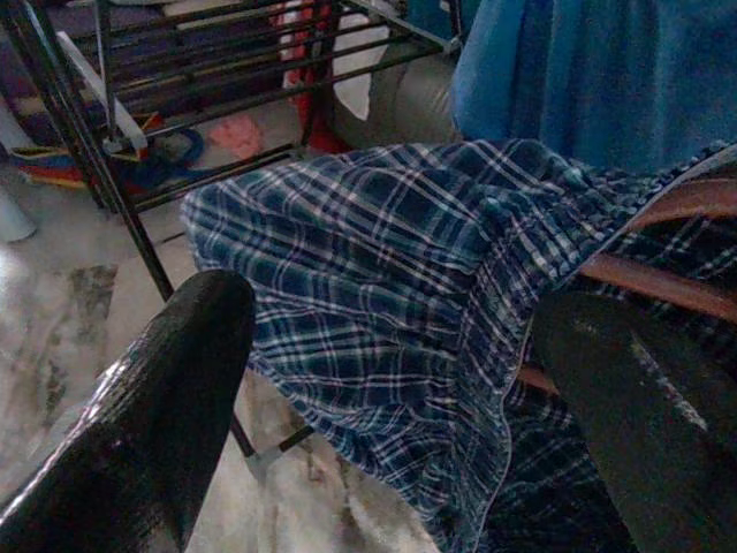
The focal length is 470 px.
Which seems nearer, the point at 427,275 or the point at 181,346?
the point at 181,346

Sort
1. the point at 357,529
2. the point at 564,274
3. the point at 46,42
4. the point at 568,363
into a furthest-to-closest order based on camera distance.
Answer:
1. the point at 357,529
2. the point at 46,42
3. the point at 564,274
4. the point at 568,363

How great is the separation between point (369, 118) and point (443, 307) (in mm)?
980

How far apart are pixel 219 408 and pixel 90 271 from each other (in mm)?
1106

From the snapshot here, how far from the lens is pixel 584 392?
3.33 inches

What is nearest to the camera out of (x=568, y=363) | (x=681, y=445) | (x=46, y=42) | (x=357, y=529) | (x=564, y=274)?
(x=681, y=445)

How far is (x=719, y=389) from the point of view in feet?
0.198

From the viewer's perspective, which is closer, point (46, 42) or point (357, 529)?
point (46, 42)

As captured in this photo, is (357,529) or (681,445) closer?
(681,445)

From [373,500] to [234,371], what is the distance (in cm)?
72.5

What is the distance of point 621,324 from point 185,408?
0.229ft

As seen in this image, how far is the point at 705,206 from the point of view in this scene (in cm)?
11.9

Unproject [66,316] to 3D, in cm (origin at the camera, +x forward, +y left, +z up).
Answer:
(93.8, 62.2, -8.5)

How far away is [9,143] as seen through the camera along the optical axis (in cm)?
104.1

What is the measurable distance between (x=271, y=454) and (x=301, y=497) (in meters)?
0.083

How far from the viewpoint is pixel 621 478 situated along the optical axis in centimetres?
7.4

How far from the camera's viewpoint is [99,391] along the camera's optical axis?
0.061m

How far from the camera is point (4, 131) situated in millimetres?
1028

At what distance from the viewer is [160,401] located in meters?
0.061

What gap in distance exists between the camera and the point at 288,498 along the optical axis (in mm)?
727

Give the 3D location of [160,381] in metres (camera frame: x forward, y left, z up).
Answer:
(0.063, 0.029, -0.015)

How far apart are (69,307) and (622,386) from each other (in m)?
1.102

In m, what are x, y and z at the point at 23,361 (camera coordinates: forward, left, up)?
(0.871, 0.658, -0.164)
